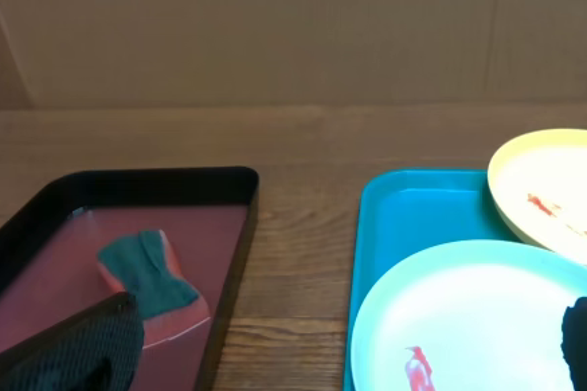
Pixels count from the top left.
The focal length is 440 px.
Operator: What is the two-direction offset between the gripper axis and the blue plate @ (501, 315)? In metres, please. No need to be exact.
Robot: right by 0.10 meters, down by 0.15 meters
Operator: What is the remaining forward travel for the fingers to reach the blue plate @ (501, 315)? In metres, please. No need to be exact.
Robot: 0.14 meters
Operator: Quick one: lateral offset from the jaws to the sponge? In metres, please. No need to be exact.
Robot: left by 0.14 meters
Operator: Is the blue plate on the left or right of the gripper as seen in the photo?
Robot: right
